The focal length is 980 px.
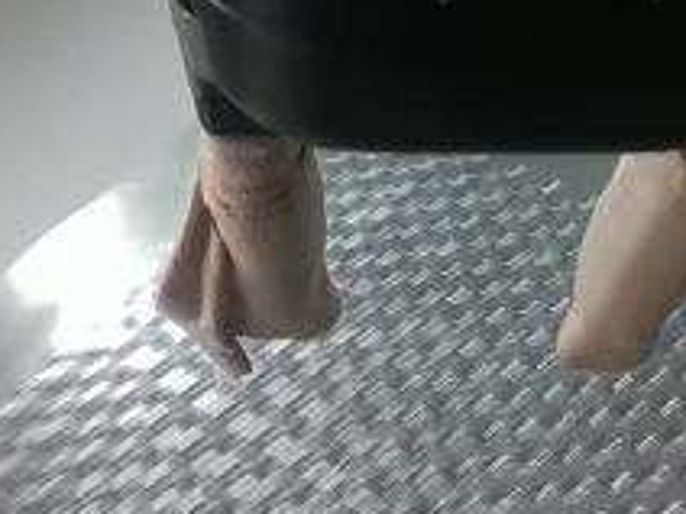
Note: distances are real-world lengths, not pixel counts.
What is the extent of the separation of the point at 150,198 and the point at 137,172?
22mm

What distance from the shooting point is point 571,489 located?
36.4 centimetres

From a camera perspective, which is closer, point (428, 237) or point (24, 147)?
point (428, 237)

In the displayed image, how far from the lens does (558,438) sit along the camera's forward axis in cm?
37.8

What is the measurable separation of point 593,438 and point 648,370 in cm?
4.0

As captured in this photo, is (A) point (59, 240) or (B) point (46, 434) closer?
(B) point (46, 434)

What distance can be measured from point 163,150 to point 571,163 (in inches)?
8.31

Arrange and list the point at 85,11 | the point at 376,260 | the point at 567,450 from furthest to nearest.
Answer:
the point at 85,11
the point at 376,260
the point at 567,450

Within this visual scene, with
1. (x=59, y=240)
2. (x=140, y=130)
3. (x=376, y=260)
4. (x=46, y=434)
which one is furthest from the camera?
(x=140, y=130)

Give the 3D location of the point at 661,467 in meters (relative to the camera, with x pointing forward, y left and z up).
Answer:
(0.365, -0.120, -0.079)

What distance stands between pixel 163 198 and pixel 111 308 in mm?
69

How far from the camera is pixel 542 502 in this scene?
36.1 cm

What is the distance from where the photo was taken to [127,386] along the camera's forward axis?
423 millimetres

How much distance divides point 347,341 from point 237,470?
7.3cm

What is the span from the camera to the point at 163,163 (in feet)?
1.68

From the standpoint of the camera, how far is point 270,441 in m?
0.40

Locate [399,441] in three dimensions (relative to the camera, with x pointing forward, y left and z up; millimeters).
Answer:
(387, -22, -73)

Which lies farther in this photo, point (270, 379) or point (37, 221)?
point (37, 221)

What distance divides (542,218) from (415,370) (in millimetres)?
103

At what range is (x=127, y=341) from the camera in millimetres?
440

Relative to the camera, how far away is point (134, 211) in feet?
1.62

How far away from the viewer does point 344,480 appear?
38.0cm

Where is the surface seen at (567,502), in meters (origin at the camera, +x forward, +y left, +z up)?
(0.360, -0.083, -0.091)
